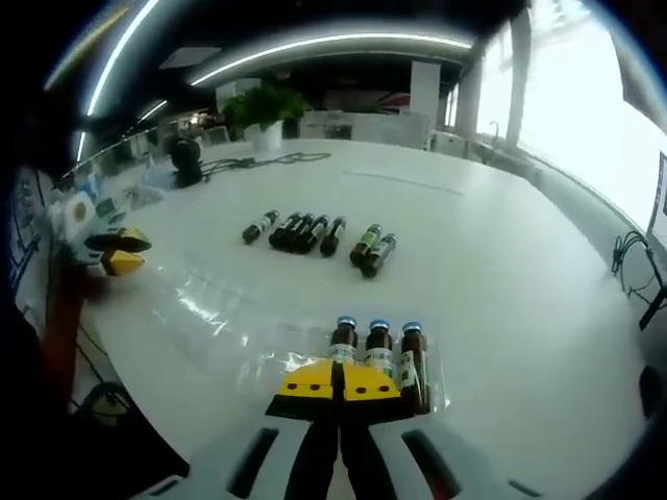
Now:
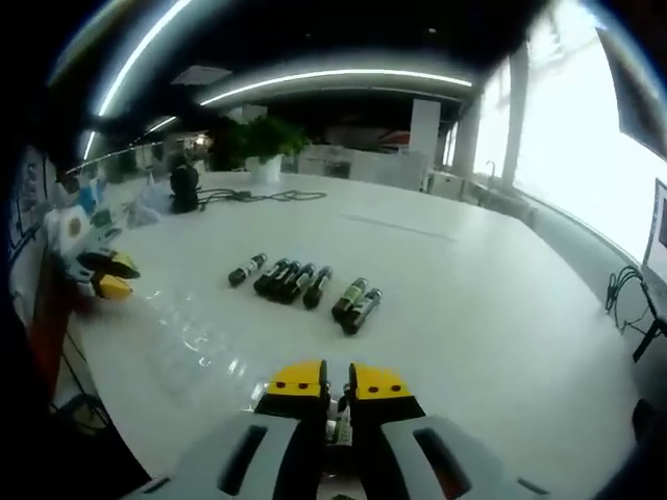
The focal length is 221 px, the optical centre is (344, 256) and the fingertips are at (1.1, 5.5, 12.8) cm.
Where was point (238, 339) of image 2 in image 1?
[256, 292]
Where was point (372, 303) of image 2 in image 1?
[388, 247]
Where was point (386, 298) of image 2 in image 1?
[400, 245]
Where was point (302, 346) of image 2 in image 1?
[322, 292]
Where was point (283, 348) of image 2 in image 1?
[304, 295]
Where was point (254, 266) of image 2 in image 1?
[267, 221]
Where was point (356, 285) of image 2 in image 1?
[372, 231]
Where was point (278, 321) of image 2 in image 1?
[296, 270]
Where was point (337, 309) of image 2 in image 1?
[355, 254]
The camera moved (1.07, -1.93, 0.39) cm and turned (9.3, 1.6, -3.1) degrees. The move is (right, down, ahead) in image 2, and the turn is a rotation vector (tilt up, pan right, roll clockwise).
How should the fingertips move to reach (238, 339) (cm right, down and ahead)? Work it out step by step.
Match in image 1: (256, 292)
Lens distortion: too large to triangulate
Estimated depth ~ 18.6 cm
Right of the camera ~ -10.3 cm
Down from the camera ~ 8.1 cm
Offset = (right, down, depth) - fingertips = (-10.3, 8.1, 18.6) - (1.1, 5.5, 12.8) = (-11.4, 2.6, 5.8) cm
Would the fingertips close on that exact spot? no
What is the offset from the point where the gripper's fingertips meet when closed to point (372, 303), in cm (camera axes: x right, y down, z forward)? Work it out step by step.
Match in image 1: (388, 247)
Lens distortion: too large to triangulate
Estimated depth ~ 23.9 cm
Right of the camera ~ 3.2 cm
Down from the camera ~ 5.3 cm
Offset = (right, down, depth) - fingertips = (3.2, 5.3, 23.9) - (1.1, 5.5, 12.8) = (2.1, -0.2, 11.1) cm
Would the fingertips close on that exact spot? no
